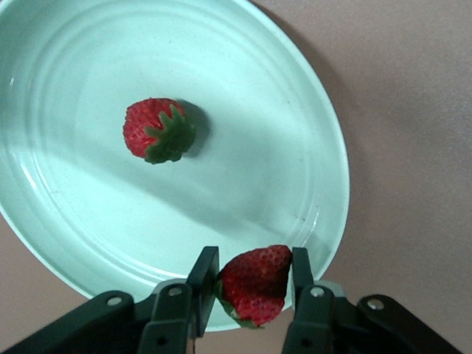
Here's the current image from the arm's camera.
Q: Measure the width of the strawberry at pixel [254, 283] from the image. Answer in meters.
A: 0.030 m, roughly.
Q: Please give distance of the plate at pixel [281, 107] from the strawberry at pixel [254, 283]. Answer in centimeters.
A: The distance is about 7.8 cm.
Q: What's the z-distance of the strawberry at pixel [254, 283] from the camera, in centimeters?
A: The camera is 13.7 cm from the strawberry at pixel [254, 283].
